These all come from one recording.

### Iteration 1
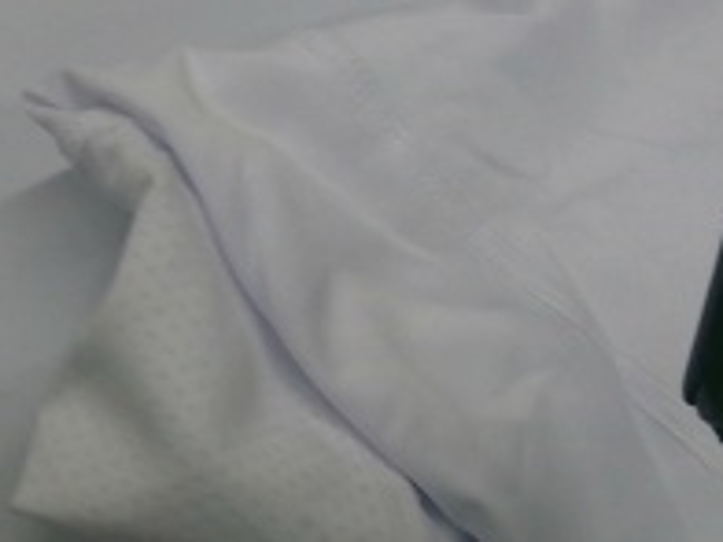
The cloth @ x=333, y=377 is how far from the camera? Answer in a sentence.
Looking through the camera, the cloth @ x=333, y=377 is about 4.3in away.
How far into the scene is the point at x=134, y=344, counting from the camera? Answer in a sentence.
The camera is separated from the point at x=134, y=344 by 3.7in.
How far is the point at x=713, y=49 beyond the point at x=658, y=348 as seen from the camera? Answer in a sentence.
Taking the point at x=658, y=348 as the reference, the point at x=713, y=49 is farther away by 1.3in.
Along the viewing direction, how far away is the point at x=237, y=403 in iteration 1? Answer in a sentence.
The depth of the point at x=237, y=403 in iteration 1 is 3.9in.

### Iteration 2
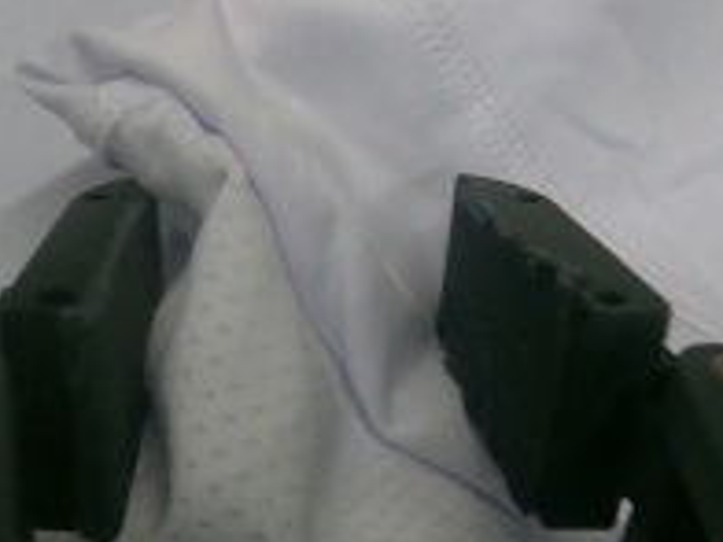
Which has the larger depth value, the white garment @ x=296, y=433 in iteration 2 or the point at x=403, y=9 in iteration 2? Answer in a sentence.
Between the white garment @ x=296, y=433 in iteration 2 and the point at x=403, y=9 in iteration 2, the object deeper in the scene is the point at x=403, y=9 in iteration 2.
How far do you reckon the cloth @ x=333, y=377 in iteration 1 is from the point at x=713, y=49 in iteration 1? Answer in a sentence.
The vector from the cloth @ x=333, y=377 in iteration 1 to the point at x=713, y=49 in iteration 1 has a length of 4.8in.

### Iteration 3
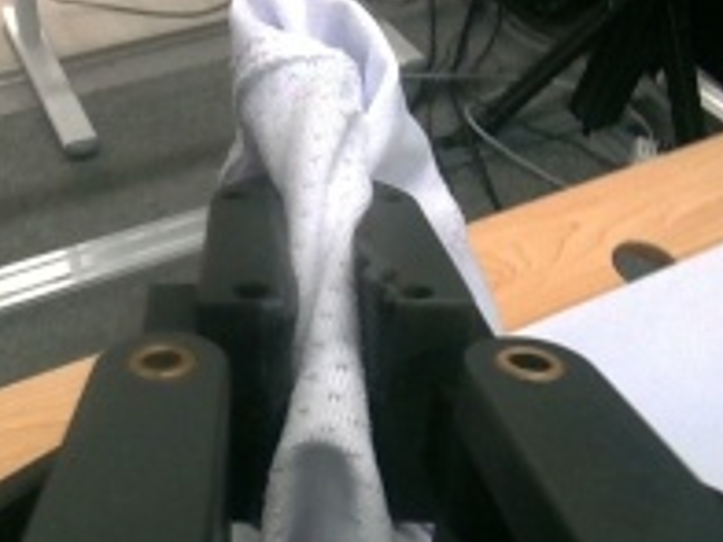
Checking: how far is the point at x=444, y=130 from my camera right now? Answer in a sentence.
Along the camera's viewing axis, the point at x=444, y=130 is 67.7in out.
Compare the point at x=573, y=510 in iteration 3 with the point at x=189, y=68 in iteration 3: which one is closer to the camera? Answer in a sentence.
Comparing the point at x=573, y=510 in iteration 3 and the point at x=189, y=68 in iteration 3, the smaller distance from the camera belongs to the point at x=573, y=510 in iteration 3.
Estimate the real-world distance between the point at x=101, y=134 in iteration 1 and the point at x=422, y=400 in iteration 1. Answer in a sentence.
Going straight from the point at x=101, y=134 in iteration 1 to the point at x=422, y=400 in iteration 1 covers 2.3in.
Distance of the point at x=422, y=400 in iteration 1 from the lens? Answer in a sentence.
The distance from the camera to the point at x=422, y=400 in iteration 1 is 4.5in.
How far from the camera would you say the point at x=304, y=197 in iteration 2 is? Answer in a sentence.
Measured from the camera, the point at x=304, y=197 in iteration 2 is 3.6in away.
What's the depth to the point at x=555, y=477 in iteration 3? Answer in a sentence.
The depth of the point at x=555, y=477 in iteration 3 is 2.6in.
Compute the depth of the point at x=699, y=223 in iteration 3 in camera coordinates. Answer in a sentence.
The camera sees the point at x=699, y=223 in iteration 3 at a depth of 25.3in.
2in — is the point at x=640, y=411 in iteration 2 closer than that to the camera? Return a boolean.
False
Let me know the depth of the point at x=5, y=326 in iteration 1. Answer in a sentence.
The point at x=5, y=326 in iteration 1 has a depth from the camera of 4.8in.
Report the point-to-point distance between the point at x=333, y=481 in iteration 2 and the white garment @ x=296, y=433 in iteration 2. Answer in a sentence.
A string stretched from the point at x=333, y=481 in iteration 2 to the white garment @ x=296, y=433 in iteration 2 would measure 0.3in.
